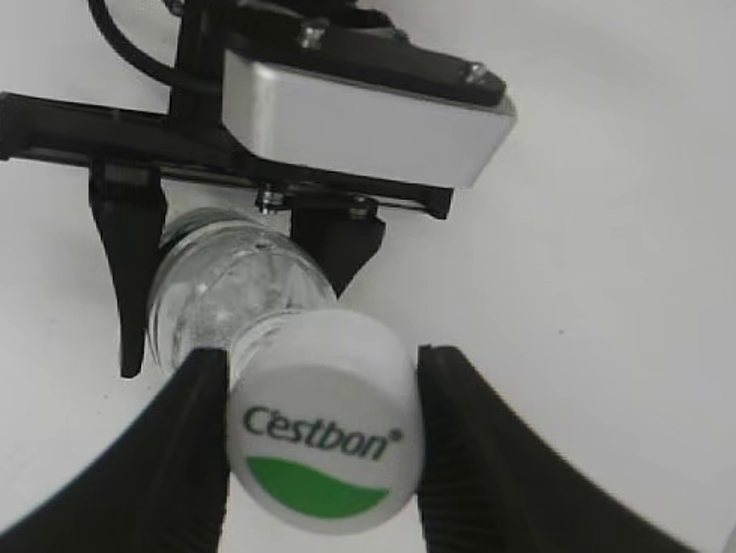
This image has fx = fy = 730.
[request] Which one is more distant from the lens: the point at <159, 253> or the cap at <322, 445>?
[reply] The point at <159, 253>
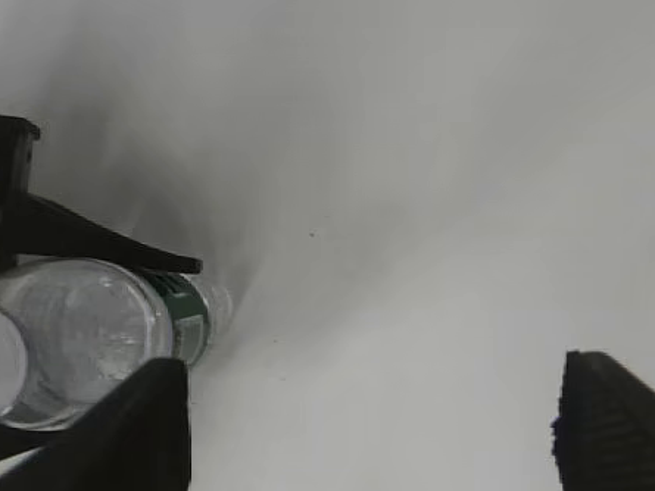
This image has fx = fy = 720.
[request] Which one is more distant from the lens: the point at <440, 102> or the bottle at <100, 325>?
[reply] The point at <440, 102>
